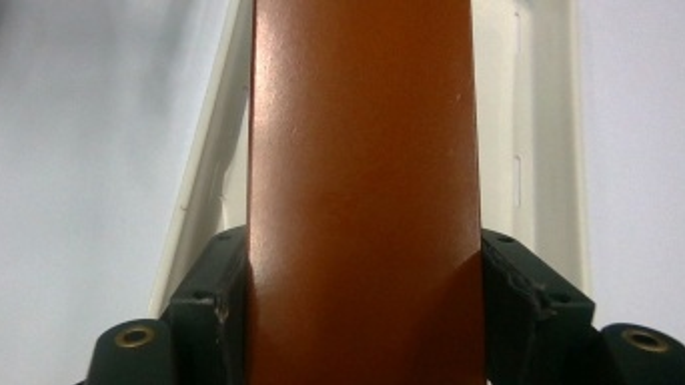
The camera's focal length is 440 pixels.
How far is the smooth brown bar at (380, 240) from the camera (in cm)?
7.8
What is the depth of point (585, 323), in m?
0.065
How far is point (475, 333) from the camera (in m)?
0.076
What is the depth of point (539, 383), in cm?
6.9
